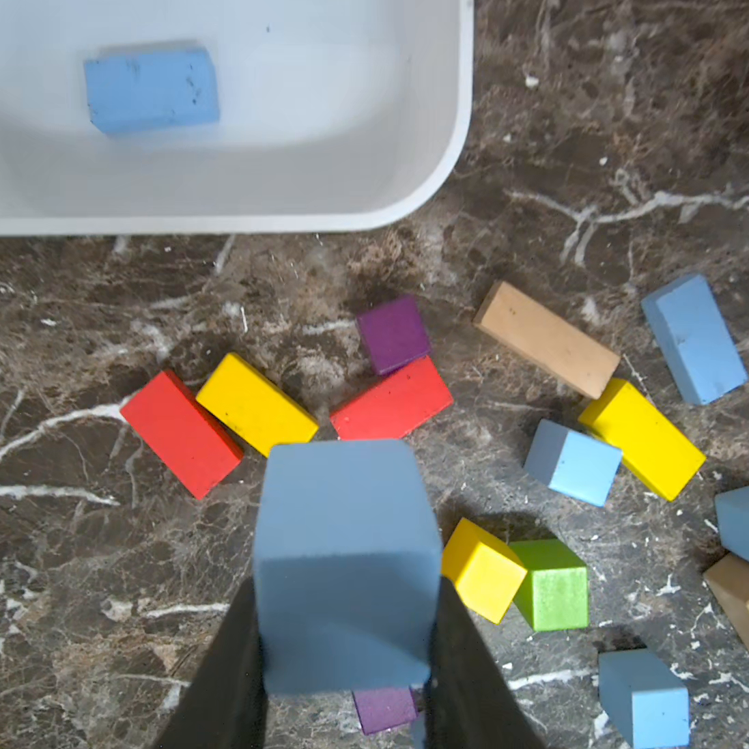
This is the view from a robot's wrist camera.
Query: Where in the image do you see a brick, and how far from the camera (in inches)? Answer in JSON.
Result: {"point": [694, 339], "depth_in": 9.6}
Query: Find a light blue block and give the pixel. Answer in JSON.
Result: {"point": [343, 537]}
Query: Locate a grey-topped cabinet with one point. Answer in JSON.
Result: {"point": null}
